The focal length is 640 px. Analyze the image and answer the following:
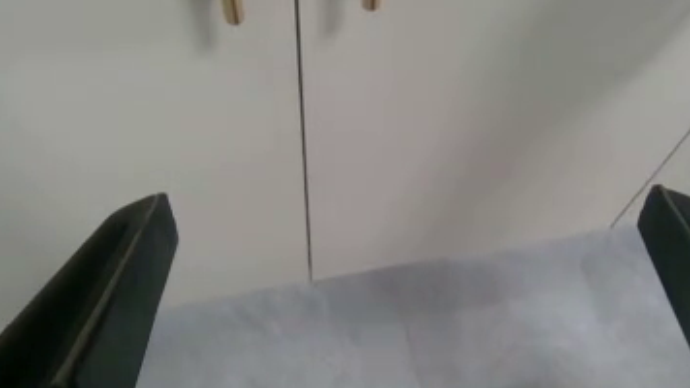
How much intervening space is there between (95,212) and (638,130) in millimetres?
528

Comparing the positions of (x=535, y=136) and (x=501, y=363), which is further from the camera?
(x=501, y=363)

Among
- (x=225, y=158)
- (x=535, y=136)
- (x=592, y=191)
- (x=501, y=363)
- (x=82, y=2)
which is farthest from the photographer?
(x=501, y=363)

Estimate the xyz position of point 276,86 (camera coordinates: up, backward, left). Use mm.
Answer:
(78, -462, 51)

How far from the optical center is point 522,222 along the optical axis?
75.3cm

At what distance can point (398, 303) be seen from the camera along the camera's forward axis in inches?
33.90

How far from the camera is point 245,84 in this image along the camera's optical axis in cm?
45.3

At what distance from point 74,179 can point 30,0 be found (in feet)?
0.57

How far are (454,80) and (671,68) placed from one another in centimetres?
21.0

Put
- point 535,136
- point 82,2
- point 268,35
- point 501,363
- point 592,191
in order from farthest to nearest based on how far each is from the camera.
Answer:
point 501,363
point 592,191
point 535,136
point 268,35
point 82,2

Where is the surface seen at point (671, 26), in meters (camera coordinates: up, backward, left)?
(0.135, -0.498, -0.262)

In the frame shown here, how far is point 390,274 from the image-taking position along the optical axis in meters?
0.88

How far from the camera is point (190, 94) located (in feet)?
1.48

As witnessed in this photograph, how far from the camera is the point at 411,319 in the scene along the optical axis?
85.2 centimetres

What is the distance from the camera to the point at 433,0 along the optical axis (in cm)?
42.5

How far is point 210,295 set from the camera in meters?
0.74

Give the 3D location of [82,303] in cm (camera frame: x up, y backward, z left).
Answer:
(-1.7, -9.5, 4.0)

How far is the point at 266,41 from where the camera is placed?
425 mm

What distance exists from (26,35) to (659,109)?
54.3 centimetres

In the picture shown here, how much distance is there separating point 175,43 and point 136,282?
329 millimetres

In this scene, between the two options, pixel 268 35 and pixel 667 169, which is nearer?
pixel 268 35

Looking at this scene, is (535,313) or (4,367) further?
(535,313)

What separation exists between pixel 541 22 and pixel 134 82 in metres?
0.29
